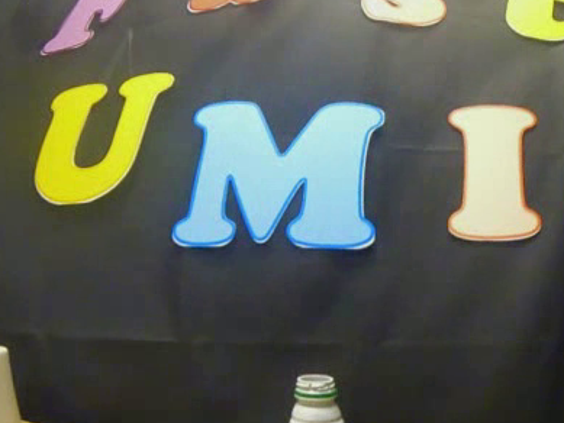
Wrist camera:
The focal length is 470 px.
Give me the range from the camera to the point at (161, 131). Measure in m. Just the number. 0.932
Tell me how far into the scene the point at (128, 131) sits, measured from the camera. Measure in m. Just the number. 0.953
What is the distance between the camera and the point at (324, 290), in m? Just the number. 0.783
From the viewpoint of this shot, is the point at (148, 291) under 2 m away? Yes.
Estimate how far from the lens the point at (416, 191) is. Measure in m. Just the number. 0.805
